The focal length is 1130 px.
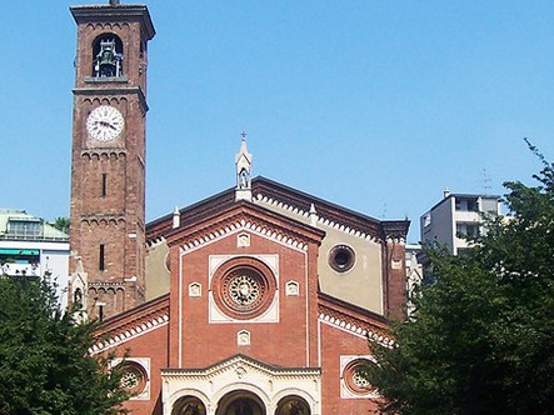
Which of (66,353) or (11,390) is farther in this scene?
(66,353)

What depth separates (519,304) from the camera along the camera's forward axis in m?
26.1

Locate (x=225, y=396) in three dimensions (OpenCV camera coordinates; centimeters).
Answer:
(-258, 954, 5677)

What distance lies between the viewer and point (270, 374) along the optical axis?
5631 centimetres

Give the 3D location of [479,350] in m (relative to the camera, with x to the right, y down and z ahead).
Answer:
(4.96, 3.51, 27.67)

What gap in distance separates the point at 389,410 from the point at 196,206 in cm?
2993

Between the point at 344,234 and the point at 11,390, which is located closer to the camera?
the point at 11,390

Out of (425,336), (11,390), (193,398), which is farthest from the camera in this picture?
(193,398)

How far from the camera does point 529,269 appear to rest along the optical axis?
27019mm

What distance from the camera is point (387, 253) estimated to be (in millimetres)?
66721

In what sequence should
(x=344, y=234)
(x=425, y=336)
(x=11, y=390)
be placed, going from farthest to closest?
(x=344, y=234) > (x=425, y=336) > (x=11, y=390)

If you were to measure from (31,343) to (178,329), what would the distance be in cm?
2550

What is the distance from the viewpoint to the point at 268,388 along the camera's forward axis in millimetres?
56039

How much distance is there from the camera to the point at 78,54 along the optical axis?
2669 inches

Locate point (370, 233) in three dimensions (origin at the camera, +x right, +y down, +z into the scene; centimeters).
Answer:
(559, 153, 6744)

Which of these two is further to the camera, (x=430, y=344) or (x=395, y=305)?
(x=395, y=305)

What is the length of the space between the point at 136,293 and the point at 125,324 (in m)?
5.43

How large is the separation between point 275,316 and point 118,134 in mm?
15683

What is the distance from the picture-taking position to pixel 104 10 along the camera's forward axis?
6792 cm

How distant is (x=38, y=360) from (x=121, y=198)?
117 ft

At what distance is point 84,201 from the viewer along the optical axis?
6594 centimetres

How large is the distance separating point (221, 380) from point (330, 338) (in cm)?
634

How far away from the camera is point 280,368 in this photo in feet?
185
